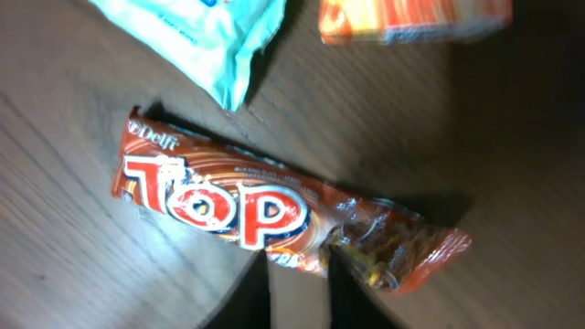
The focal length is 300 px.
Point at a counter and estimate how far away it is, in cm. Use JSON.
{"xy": [74, 273], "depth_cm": 17.4}
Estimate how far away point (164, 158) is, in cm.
13.8
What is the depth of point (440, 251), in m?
0.136
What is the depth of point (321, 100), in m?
0.148
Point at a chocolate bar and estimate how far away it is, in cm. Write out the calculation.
Position in the image: (219, 206)
Endpoints: (121, 152), (434, 270)
Span in pixels = √((434 − 121)² + (270 − 152)²) = 335 px
Actual span ≈ 16.0 cm
Distance from the camera = focal length × actual span ÷ span in pixels = 300 × 16.0 ÷ 335 = 14.3 cm
